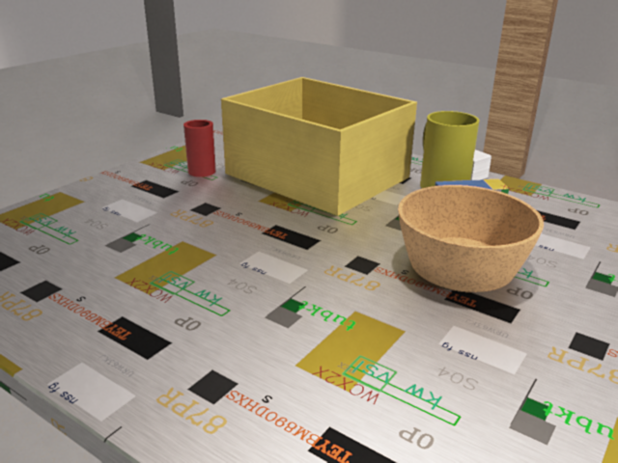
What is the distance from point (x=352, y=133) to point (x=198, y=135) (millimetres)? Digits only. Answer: 231
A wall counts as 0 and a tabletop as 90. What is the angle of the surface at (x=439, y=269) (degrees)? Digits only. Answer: 19
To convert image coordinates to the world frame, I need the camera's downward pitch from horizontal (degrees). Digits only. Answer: 28
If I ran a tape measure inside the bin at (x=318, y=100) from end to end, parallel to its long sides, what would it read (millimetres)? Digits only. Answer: 196
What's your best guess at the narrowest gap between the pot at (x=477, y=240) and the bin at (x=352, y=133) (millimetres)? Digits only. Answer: 99
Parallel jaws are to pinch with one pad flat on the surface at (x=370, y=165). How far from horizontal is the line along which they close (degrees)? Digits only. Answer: 0
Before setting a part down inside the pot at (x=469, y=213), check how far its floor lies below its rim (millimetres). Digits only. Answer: 57
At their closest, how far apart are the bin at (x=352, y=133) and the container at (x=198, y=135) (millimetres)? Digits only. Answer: 14
